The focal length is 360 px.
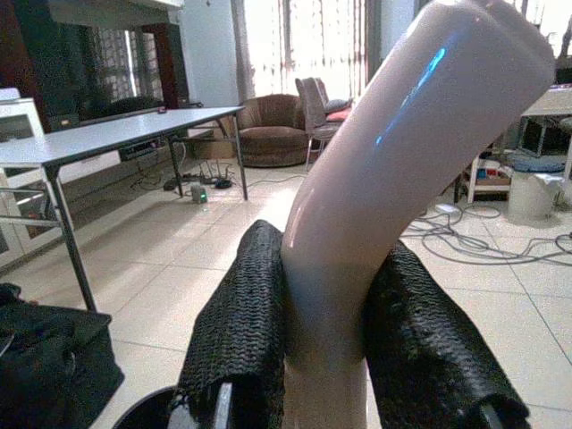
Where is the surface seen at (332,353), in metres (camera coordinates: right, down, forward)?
(0.010, 0.030, 0.076)

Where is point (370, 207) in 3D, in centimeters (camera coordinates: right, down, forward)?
(1.5, -0.1, 6.5)

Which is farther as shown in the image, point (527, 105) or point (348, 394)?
point (348, 394)

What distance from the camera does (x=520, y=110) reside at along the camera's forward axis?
0.063m

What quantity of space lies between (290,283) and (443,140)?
40 mm

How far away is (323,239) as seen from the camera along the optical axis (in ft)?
0.224

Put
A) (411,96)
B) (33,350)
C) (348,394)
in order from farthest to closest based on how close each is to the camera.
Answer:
(33,350) → (348,394) → (411,96)

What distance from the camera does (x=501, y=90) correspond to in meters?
0.061

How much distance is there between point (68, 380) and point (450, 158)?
3.469 feet

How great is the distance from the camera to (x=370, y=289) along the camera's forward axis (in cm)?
7.4

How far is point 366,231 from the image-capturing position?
6.6 centimetres

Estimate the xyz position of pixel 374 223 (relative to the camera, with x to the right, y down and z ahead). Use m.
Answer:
(0.016, 0.002, 0.066)

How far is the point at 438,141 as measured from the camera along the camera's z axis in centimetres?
6.3

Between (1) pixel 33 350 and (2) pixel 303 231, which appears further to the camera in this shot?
(1) pixel 33 350

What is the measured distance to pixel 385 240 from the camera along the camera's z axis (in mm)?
67

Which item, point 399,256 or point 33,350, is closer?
point 399,256

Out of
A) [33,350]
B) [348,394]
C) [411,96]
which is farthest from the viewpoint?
[33,350]

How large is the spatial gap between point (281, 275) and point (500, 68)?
0.179 ft

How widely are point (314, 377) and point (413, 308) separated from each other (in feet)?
0.101

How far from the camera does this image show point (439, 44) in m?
0.061

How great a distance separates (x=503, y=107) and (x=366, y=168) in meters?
0.026

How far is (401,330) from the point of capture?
62 millimetres
